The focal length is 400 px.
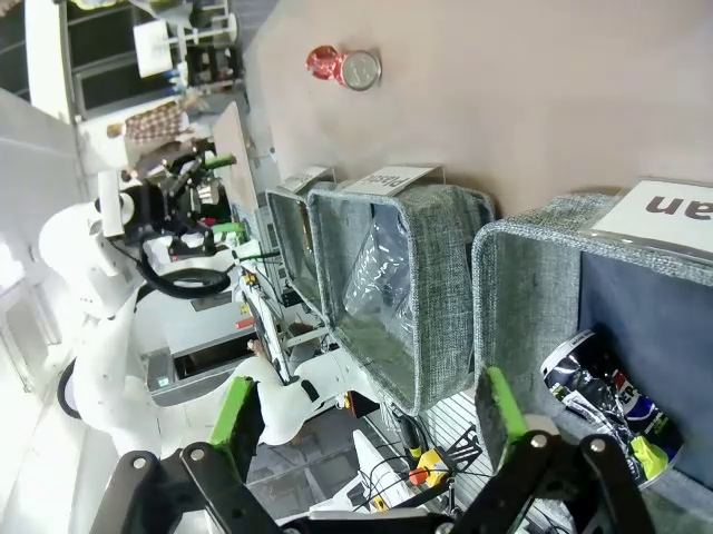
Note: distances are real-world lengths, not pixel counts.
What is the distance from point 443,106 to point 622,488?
37.9cm

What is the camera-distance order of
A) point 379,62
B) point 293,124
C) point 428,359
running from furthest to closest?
point 293,124 > point 379,62 > point 428,359

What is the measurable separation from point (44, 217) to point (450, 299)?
159.78 inches

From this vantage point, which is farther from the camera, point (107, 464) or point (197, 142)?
point (197, 142)

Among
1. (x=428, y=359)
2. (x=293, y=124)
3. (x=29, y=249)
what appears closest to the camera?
(x=428, y=359)

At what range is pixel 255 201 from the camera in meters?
2.222

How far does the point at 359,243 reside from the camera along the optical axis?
602mm

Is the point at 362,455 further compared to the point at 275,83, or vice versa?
the point at 362,455

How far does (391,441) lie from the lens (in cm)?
122.2

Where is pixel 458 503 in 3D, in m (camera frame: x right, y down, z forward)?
(0.260, 0.586, 0.897)

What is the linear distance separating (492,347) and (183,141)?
476.7 centimetres

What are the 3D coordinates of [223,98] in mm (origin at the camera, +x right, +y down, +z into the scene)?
(-1576, -2082, 4285)

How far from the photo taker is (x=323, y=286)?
61.3 centimetres

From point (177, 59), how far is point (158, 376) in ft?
14.338

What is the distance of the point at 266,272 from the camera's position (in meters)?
2.434

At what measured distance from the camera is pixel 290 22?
0.644 metres

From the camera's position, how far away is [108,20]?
4.073 meters

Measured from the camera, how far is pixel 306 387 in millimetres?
937

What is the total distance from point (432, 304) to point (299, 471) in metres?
4.561

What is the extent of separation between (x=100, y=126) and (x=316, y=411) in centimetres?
529.3

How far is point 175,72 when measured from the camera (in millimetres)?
4164

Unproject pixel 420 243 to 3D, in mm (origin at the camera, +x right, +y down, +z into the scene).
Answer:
(52, -26, 328)

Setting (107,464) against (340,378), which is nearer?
(340,378)
